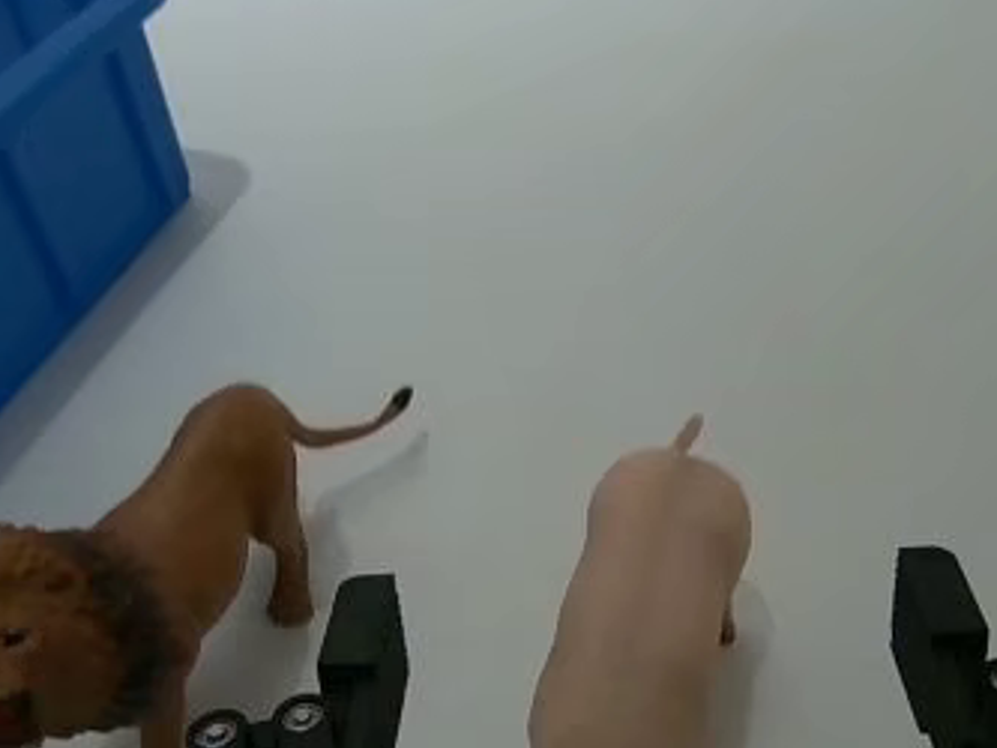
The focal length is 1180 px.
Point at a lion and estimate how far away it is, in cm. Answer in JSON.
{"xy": [145, 578], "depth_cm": 18.8}
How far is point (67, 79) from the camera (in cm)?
28.6
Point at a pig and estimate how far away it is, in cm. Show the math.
Pixel: (636, 656)
Edges: (558, 617), (716, 681)
Size in the image = √((716 − 558)² + (681 − 617)²) = 170 px
True size ≈ 2.9 cm
Distance from the camera = focal length × true size / size in the image = 1180 × 2.9 / 170 = 20.1 cm
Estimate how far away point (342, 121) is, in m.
0.387
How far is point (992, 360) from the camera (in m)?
0.297
